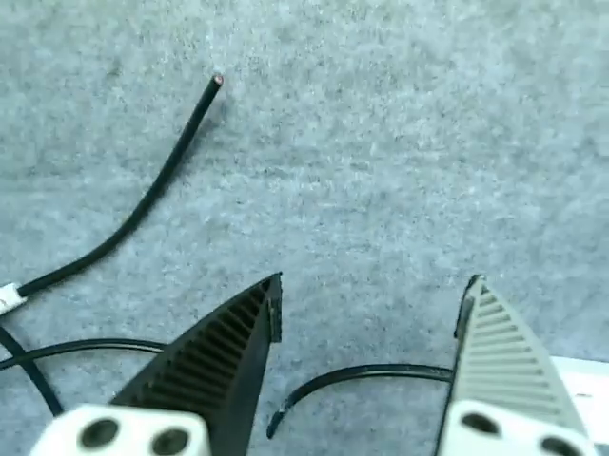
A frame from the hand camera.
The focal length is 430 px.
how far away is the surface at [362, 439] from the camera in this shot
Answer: 20.5cm
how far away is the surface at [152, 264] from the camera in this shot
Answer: 17.9cm
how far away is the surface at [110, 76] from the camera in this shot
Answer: 15.6cm
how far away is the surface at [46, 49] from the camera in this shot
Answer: 15.4cm
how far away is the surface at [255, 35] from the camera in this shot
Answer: 14.9cm
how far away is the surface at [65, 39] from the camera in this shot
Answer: 15.2cm
